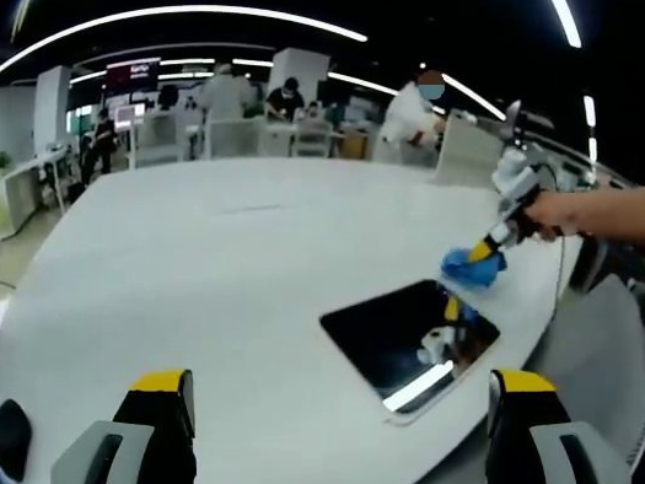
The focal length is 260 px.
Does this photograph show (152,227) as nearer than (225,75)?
Yes

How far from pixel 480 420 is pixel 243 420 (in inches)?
9.55

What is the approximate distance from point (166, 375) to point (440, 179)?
1408 mm

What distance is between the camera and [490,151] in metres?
1.372

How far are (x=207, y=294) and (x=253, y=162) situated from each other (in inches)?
34.38

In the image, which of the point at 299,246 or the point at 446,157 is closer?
the point at 299,246

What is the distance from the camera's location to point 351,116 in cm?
425.5

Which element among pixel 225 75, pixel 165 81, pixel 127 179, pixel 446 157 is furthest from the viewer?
pixel 165 81

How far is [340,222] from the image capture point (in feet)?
1.962

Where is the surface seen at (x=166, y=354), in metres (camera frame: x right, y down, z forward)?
(-0.172, 0.119, 0.228)

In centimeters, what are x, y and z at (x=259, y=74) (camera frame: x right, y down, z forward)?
(-109.8, -290.1, 373.2)

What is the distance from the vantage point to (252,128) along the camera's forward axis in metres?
2.226

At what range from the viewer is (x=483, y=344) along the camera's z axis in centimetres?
28.8

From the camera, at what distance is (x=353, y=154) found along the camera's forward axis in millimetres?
3957

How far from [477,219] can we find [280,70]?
13.885 feet

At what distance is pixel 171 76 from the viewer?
3.082m

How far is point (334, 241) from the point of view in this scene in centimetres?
51.0

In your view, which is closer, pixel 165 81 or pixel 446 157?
pixel 446 157

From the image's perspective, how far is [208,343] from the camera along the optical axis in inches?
10.06

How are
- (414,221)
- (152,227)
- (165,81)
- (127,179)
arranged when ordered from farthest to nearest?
(165,81) → (127,179) → (414,221) → (152,227)

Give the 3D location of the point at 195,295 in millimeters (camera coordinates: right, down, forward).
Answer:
(-173, 70, 319)

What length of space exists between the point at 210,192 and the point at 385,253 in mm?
512

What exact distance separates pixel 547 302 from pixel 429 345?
0.381 metres
